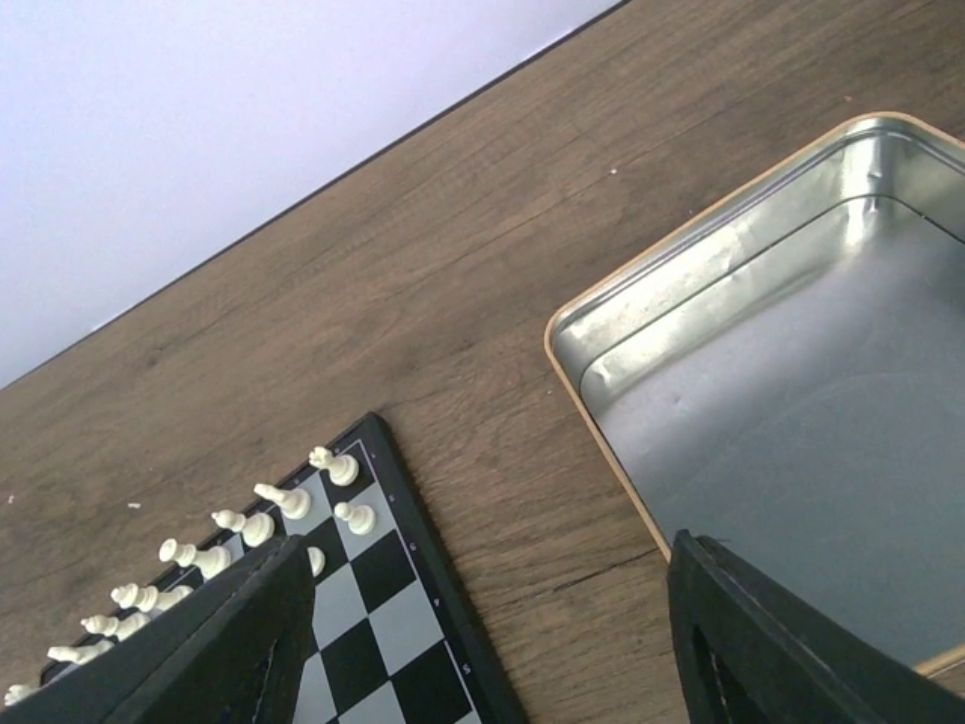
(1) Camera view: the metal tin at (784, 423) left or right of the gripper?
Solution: Going by the photo, right.
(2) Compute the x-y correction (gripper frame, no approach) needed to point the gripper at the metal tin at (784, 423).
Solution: Shift 133 mm to the right and 64 mm down.
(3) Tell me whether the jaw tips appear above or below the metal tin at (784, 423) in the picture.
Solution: In the picture, the jaw tips are below the metal tin at (784, 423).
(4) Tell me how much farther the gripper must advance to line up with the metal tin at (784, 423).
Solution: Approximately 156 mm.
